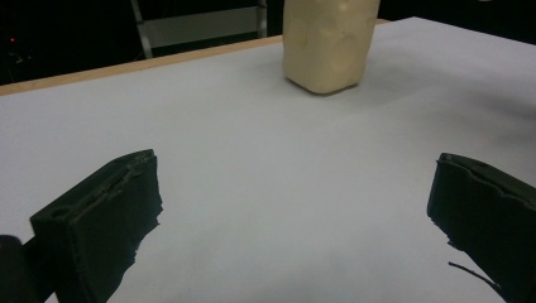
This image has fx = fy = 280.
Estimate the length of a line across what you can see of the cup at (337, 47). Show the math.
Real span ≈ 9.8 cm
Edges: (283, 47), (369, 47)
Span in the image = 369 − 283 = 86 px
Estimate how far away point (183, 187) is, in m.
0.212
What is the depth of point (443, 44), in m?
0.467
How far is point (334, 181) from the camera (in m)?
0.216
